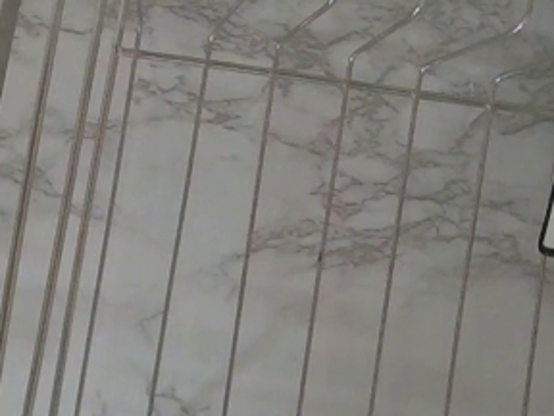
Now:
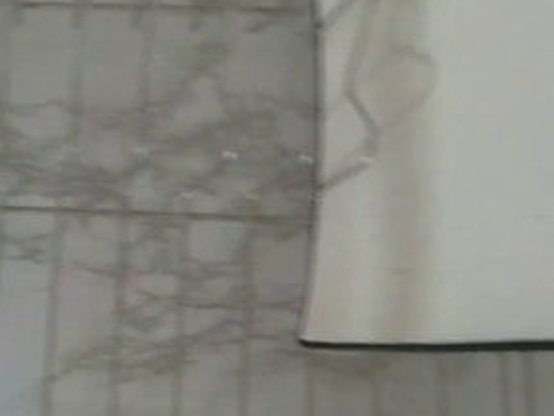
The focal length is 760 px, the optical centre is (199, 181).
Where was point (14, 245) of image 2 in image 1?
[204, 107]
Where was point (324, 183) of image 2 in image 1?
out of view
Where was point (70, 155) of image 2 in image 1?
[274, 11]
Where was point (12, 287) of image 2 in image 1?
[199, 153]
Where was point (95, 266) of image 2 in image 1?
[294, 140]
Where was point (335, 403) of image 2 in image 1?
[549, 319]
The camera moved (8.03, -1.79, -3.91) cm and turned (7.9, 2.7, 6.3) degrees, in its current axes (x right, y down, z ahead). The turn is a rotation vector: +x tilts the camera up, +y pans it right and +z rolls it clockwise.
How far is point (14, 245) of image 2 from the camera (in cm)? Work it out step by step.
Match in image 1: (204, 107)
Lens distortion: small
With the camera's turn undone = (204, 107) rotated by (-7.9, -2.7, -6.3) degrees = (166, 214)
Disparity in x = 166 − 14 = 152 px
Pixels from centre = 166 − 199 = -33 px
Depth = (focal length × move right − pixels from centre × move ahead) / disparity = (760 × 8.03 − (-33) × (-3.91)) / 152 = (6102.8 − 129.03) / 152 = 5973.77 / 152 = 39.3 cm
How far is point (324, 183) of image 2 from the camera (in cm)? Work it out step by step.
Match in image 1: out of view, so can't triangulate
Depth ≈ 35.7 cm
